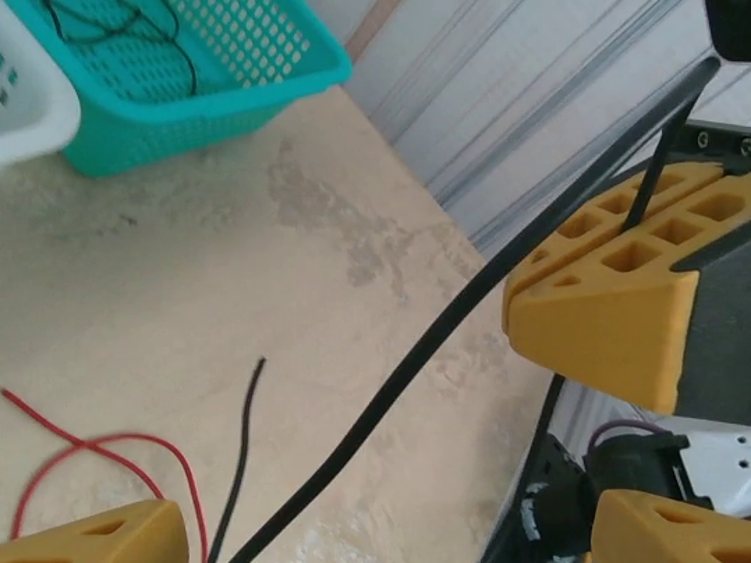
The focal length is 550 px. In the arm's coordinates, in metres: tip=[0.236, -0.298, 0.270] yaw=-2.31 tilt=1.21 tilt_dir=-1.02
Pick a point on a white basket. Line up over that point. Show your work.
White basket: pixel (10, 108)
Spot straight below the gripper: below the picture
Error right in the picture: about -0.125 m
Error up in the picture: about 0.235 m
Picture right, in the arm's axes = (cos(yaw), sin(yaw)) = (cos(-2.31), sin(-2.31)) = (-0.674, -0.739)
Picture up, in the arm's axes = (-sin(yaw), cos(yaw)) = (0.739, -0.674)
Move = error right * picture right + error up * picture up = -0.125 * (-0.674, -0.739) + 0.235 * (0.739, -0.674) = (0.258, -0.066) m
New position = tip + move = (0.236, -0.298) + (0.258, -0.066) = (0.494, -0.364) m
Length of the move = sqrt(0.258^2 + (-0.066)^2) = 0.266 m
Already lined up (within 0.02 m)? 0.266 >= 0.02, so no
